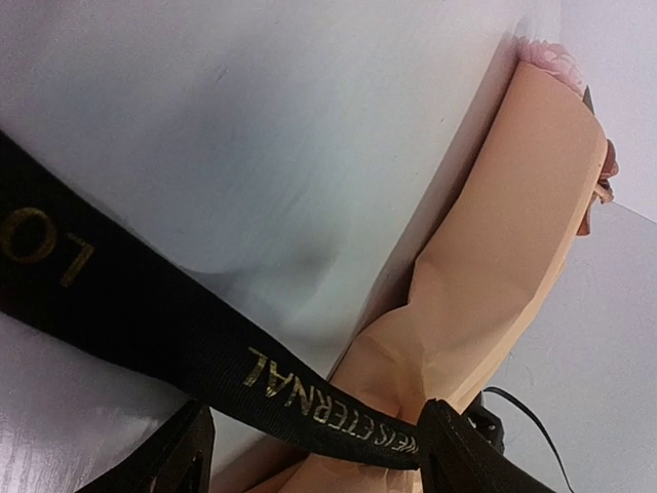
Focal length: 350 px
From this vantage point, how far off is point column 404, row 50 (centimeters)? 9.9 centimeters.
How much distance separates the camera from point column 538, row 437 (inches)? Roughly 22.1 inches.
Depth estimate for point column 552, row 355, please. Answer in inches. Somewhere near 24.0 inches.
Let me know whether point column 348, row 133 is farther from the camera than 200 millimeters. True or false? false
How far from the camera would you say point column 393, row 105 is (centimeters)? 10.8 centimeters, roughly.
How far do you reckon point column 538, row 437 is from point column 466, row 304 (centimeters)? Looks like 68.1 centimeters.
